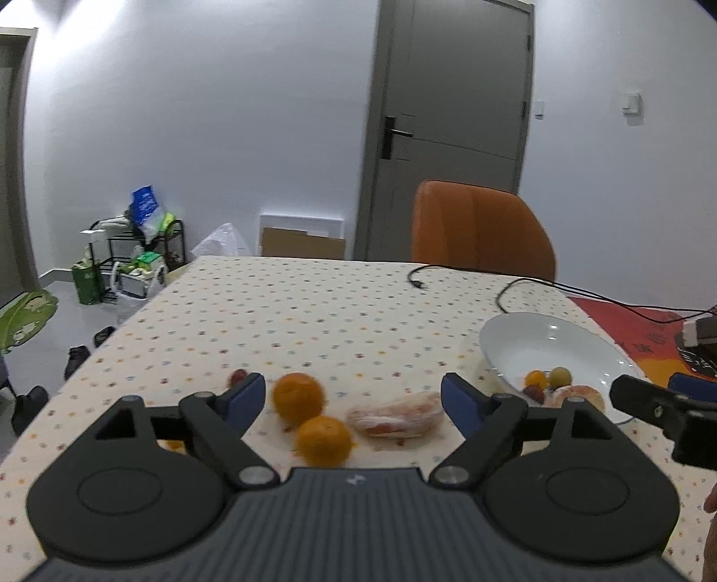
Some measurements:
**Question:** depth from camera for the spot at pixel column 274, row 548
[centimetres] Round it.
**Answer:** about 4 cm

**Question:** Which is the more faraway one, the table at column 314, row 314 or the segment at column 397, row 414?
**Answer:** the table

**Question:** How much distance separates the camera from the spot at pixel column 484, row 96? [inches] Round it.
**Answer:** about 57 in

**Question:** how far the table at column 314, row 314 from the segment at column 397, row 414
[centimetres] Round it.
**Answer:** about 20 cm

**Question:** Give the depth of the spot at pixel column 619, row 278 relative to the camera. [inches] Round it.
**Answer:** about 35 in

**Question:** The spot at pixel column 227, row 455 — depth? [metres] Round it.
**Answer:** about 0.07 m

